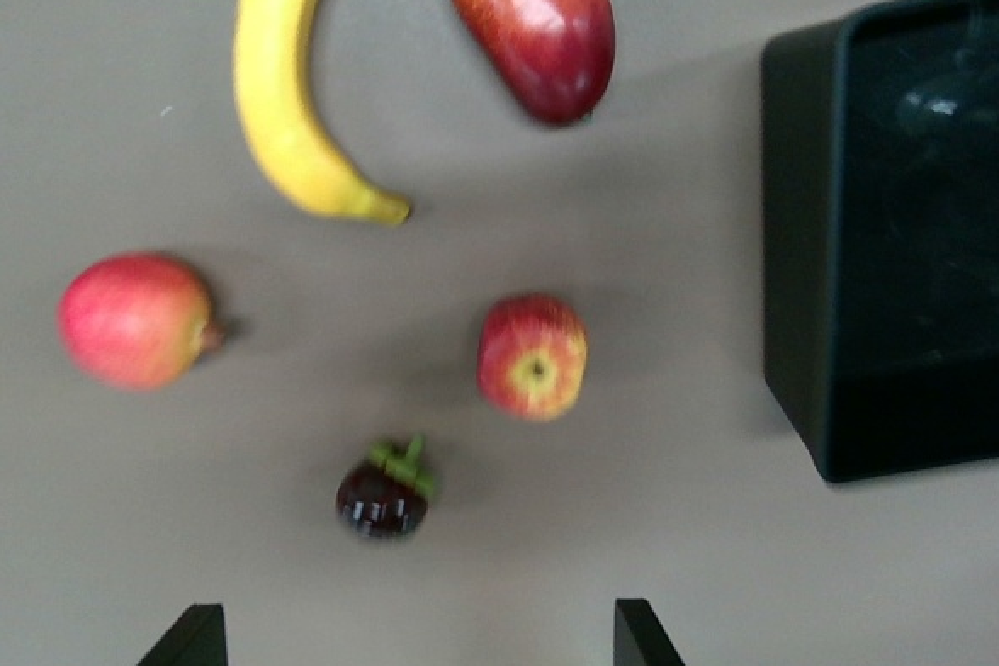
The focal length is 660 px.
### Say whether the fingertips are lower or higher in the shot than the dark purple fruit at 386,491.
Lower

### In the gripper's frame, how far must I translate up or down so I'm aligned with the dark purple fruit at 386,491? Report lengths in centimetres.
Down by 4.2cm

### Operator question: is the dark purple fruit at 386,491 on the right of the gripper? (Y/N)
N

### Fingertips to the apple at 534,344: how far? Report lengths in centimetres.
~22.2cm

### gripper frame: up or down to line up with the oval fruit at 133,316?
Up

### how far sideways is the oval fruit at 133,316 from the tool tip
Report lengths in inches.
Left by 6.7in

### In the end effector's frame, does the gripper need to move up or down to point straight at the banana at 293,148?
Up

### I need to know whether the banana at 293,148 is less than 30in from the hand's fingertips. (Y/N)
Y

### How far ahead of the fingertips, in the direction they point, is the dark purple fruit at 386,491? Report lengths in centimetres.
~26.2cm

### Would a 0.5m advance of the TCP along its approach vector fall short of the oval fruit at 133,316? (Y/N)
N

